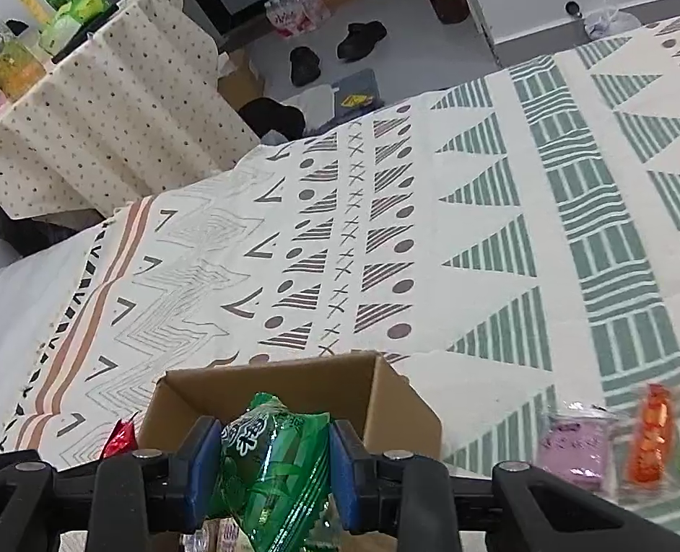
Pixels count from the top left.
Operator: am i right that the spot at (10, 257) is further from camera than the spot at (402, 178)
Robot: yes
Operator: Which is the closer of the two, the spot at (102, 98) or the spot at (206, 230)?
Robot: the spot at (206, 230)
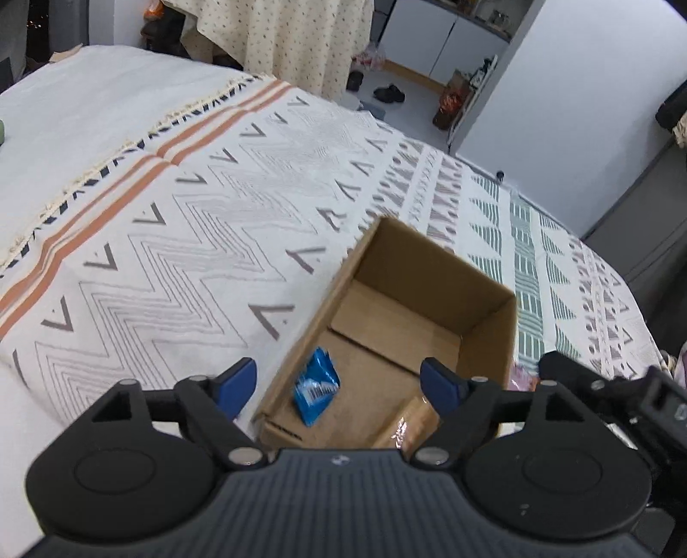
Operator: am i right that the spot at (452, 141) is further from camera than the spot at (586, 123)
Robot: yes
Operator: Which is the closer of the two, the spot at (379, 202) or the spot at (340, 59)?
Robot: the spot at (379, 202)
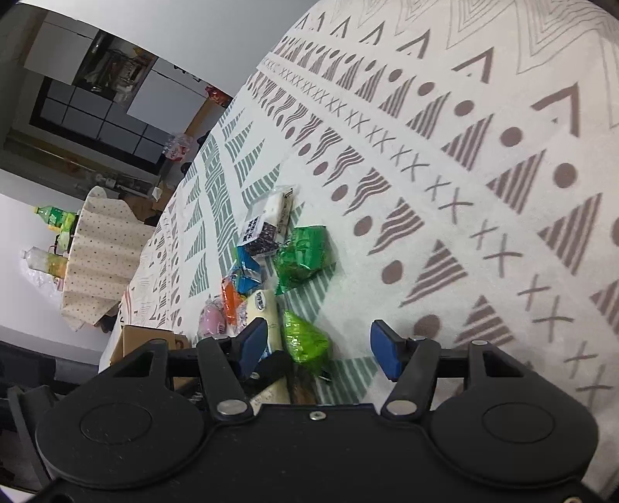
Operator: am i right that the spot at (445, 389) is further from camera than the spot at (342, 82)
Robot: no
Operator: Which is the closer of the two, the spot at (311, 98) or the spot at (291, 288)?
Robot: the spot at (291, 288)
